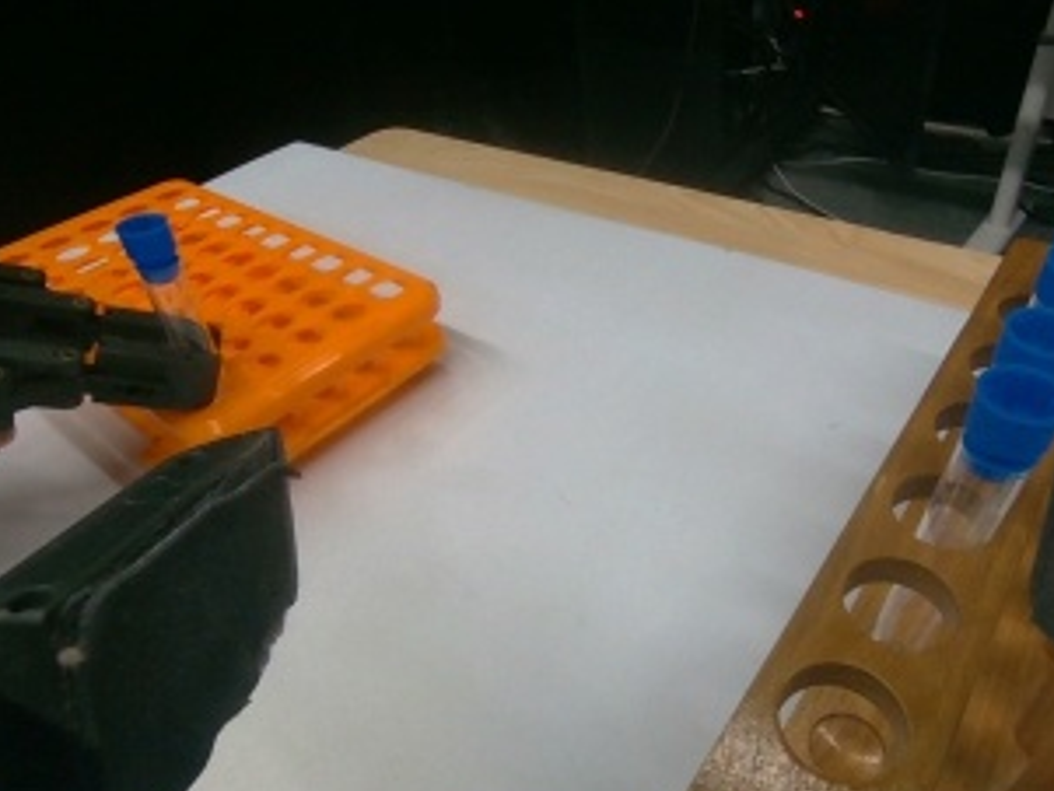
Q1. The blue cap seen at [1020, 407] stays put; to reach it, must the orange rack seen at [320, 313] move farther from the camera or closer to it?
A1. closer

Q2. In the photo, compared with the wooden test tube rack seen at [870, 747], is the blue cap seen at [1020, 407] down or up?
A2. up

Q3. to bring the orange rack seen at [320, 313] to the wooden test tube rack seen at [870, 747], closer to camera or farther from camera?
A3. closer

